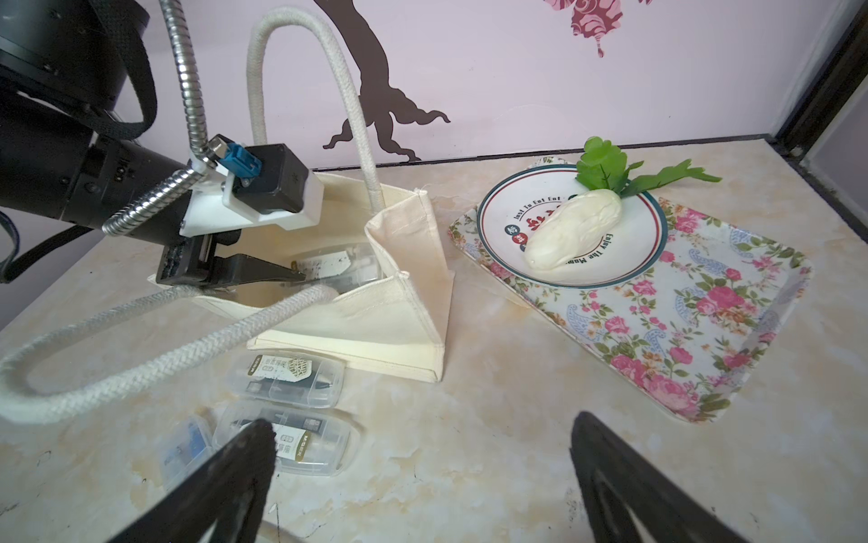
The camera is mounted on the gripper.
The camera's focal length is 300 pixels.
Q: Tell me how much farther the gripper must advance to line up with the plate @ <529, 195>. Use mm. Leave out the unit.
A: 349
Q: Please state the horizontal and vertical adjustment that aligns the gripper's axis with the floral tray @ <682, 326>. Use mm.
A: right: 238, down: 88
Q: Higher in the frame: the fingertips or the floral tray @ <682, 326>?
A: the floral tray @ <682, 326>
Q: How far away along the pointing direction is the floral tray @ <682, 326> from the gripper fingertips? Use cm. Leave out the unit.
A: 16.5
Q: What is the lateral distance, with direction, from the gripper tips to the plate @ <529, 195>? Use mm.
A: right: 142
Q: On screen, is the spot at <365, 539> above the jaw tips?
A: no
